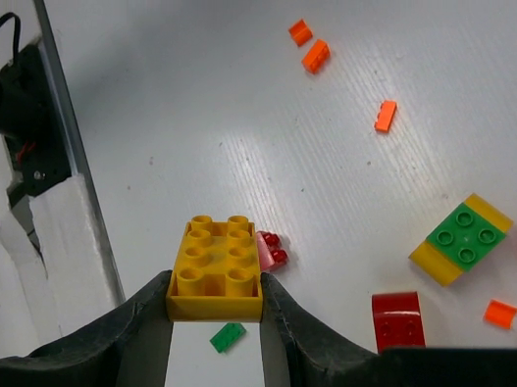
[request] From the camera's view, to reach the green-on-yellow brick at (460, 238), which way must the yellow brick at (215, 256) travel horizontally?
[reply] Right
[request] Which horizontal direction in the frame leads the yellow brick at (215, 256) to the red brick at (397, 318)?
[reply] Right
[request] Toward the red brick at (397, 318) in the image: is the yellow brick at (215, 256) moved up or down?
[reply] Down
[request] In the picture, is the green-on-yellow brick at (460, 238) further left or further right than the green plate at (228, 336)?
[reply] Right
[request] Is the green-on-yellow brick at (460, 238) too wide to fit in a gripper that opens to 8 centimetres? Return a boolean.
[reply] False
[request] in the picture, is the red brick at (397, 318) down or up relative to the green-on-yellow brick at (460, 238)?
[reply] Down
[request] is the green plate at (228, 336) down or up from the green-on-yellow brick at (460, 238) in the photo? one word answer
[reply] Down
